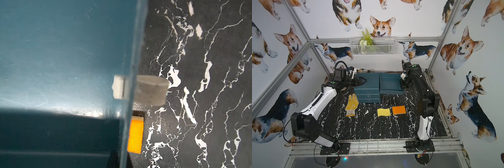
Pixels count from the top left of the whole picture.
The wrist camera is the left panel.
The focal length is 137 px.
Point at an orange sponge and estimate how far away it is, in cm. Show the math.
Pixel: (136, 136)
Edges: (133, 152), (138, 116)
Size in the image = sqrt((138 - 133)^2 + (152 - 116)^2) = 36 px
Actual size ≈ 7.4 cm
Distance from the camera = focal length * actual size / size in the image = 137 * 7.4 / 36 = 28.2 cm
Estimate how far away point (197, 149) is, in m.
0.282
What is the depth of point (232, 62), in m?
0.225
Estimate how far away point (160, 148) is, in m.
0.297
